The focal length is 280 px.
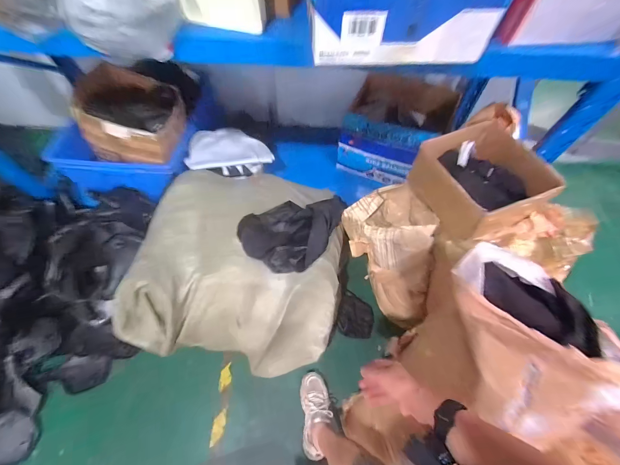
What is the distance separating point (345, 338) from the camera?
1.152 metres

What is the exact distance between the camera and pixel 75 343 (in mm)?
1052

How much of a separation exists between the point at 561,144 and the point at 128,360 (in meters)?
1.677

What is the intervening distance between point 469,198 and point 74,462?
1625 mm

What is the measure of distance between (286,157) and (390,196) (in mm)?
676

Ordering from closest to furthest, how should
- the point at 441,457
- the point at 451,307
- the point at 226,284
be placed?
the point at 441,457
the point at 451,307
the point at 226,284

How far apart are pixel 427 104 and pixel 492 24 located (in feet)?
2.882

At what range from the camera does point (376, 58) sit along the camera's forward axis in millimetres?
554

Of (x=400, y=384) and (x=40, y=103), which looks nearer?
(x=400, y=384)

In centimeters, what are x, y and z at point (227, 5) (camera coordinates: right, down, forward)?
(-18.4, -50.6, 62.0)

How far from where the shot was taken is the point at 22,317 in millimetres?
1032

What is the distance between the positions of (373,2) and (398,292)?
903 mm

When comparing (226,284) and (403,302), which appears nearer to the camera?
(226,284)

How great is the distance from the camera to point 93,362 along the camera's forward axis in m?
1.071

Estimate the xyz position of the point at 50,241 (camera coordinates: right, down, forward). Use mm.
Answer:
(-960, 34, 1042)

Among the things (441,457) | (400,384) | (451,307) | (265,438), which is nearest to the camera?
(441,457)

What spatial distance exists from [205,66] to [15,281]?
1127 mm

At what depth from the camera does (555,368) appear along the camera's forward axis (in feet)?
1.568

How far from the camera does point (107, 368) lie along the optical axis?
109.1 centimetres

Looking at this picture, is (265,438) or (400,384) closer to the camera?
(400,384)

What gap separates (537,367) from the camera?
49.3 cm

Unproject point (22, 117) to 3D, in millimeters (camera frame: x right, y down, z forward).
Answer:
(-1604, -642, 1566)

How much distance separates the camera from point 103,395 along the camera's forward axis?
1086 mm
